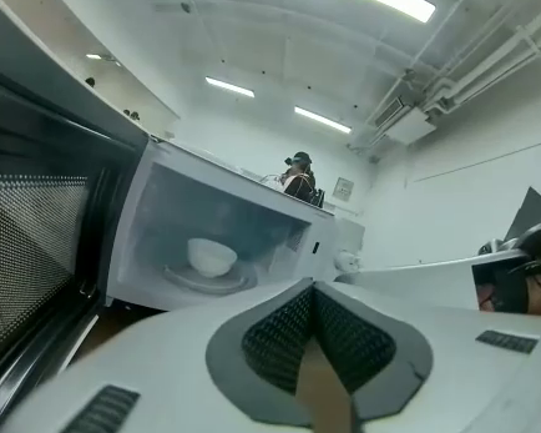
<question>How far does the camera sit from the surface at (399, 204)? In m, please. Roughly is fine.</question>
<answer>2.8 m</answer>
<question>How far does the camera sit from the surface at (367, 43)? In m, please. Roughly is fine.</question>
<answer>1.6 m</answer>
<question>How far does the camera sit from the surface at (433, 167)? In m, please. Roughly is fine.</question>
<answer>2.0 m</answer>
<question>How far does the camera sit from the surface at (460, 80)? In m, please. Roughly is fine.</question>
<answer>1.0 m</answer>
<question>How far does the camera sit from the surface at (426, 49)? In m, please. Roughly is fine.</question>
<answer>1.3 m</answer>
